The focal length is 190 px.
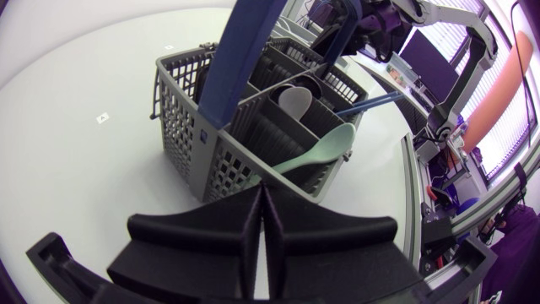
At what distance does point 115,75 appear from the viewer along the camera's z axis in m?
0.248

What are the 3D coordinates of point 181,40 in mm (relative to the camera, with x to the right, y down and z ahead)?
(-194, -235, 390)

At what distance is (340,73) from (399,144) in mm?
376

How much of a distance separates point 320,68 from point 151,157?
0.780 ft

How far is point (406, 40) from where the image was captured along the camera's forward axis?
115.1cm

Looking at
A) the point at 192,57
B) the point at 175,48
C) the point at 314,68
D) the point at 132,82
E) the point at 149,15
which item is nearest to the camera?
the point at 192,57

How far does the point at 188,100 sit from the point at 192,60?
0.198 feet

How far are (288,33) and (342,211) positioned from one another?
0.525 metres

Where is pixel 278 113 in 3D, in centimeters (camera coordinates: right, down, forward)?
(1.2, -1.9, 14.6)

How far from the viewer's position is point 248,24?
0.226 feet

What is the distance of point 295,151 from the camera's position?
0.148m

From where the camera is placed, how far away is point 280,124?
0.486 ft

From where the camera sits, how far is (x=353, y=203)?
0.257m

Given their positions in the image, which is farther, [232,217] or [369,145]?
[369,145]

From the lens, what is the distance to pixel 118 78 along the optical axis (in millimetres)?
247

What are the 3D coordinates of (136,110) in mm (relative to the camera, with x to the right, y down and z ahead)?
(-177, -39, 225)

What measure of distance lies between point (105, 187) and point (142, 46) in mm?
326

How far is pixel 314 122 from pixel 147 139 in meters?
0.196

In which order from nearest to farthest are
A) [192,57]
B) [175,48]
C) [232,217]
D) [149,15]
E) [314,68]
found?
1. [232,217]
2. [192,57]
3. [314,68]
4. [175,48]
5. [149,15]

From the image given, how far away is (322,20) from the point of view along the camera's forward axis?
3.830ft

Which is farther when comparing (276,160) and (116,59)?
(116,59)

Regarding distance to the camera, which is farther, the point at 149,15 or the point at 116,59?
the point at 149,15

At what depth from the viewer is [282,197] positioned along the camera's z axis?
0.082 m
